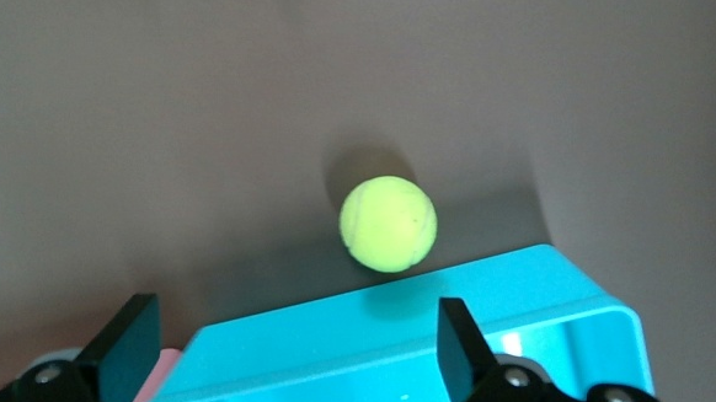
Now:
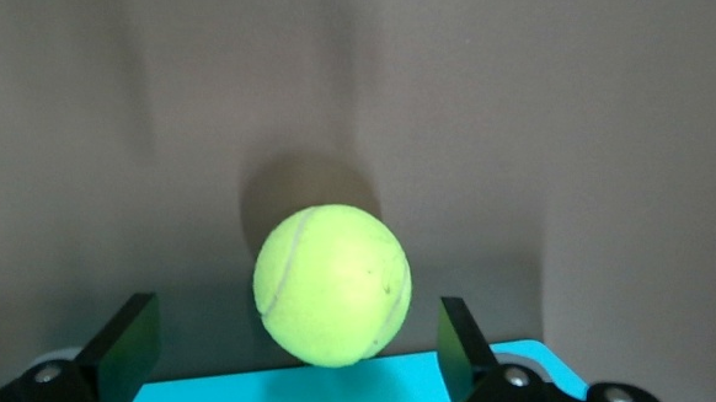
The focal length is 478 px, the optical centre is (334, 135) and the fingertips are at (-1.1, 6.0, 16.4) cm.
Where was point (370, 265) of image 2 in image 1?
[402, 208]
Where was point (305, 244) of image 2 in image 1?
[364, 202]
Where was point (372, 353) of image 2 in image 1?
[415, 258]
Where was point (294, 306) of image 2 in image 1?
[364, 238]
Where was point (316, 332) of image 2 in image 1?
[378, 250]
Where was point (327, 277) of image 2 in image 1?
[379, 219]
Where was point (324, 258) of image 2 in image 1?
[375, 206]
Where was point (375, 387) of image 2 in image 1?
[431, 285]
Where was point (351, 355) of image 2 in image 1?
[402, 261]
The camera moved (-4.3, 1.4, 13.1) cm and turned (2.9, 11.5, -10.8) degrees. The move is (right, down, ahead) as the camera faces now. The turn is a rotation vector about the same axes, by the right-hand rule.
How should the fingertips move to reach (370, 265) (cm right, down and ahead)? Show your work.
Same point in image 1: (402, 208)
Lens distortion: small
Without the rotation = (402, 208) rotated by (-2.9, -11.5, 10.8) degrees = (289, 235)
Shift in x = 289 − 370 = -81 px
Pixels from centre = 289 − 334 = -45 px
Depth = (focal length × move right − pixels from centre × move ahead) / shift = (478 × (-4.3) − (-45) × 13.1) / (-81) = (-2055.4 − (-589.5)) / (-81) = -1465.9 / (-81) = 18.1 cm
Right of the camera = (x − centre x) × depth / focal length = (370 − 334) × 18.1 / 478 = 1.4 cm
Down from the camera = (y − centre y) × depth / focal length = (265 − 135) × 18.1 / 478 = 4.9 cm
From the fingertips = (right, down, depth) − fingertips = (1.4, 4.9, 18.1) − (-1.1, 6.0, 16.4) = (2.5, -1.1, 1.7) cm
If I closed now, would that point be between the fingertips? no
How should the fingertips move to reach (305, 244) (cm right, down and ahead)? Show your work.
Same point in image 1: (364, 202)
Lens distortion: small
Without the rotation = (364, 202) rotated by (-2.9, -11.5, 10.8) degrees = (252, 223)
Shift in x = 252 − 305 = -53 px
Pixels from centre = 252 − 334 = -82 px
Depth = (focal length × move right − pixels from centre × move ahead) / shift = (478 × (-4.3) − (-82) × 13.1) / (-53) = (-2055.4 − (-1074.2)) / (-53) = -981.2 / (-53) = 18.5 cm
Right of the camera = (x − centre x) × depth / focal length = (305 − 334) × 18.5 / 478 = -1.1 cm
Down from the camera = (y − centre y) × depth / focal length = (244 − 135) × 18.5 / 478 = 4.2 cm
From the fingertips = (right, down, depth) − fingertips = (-1.1, 4.2, 18.5) − (-1.1, 6.0, 16.4) = (0.0, -1.8, 2.1) cm
If I closed now, would that point be between the fingertips? no
